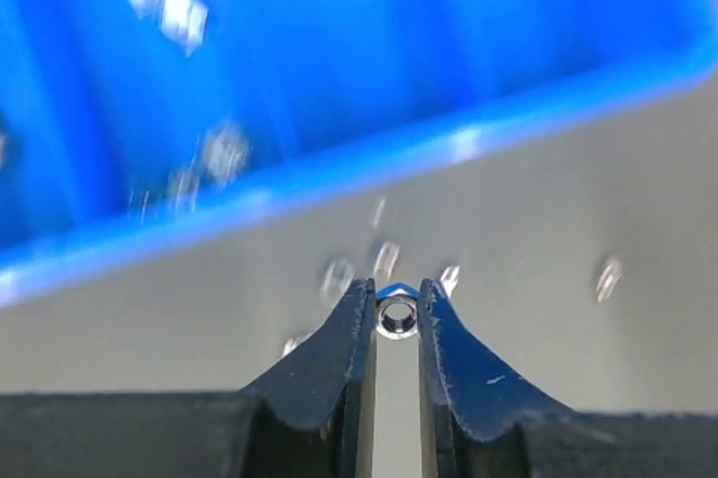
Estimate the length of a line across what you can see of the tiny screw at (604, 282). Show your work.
Real size ≈ 2.3 cm
Opposite edges: (597, 297), (616, 259)
Size in the image = sqrt((616 - 597)^2 + (297 - 259)^2) = 42 px
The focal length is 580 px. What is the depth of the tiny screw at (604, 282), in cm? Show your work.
Depth = focal length * real size / size in the image = 580 * 2.3 / 42 = 31.8 cm
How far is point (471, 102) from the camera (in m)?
0.29
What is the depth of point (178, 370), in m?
0.28
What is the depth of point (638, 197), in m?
0.31
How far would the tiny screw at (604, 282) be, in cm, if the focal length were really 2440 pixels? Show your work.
Depth = focal length * real size / size in the image = 2440 * 2.3 / 42 = 133.6 cm
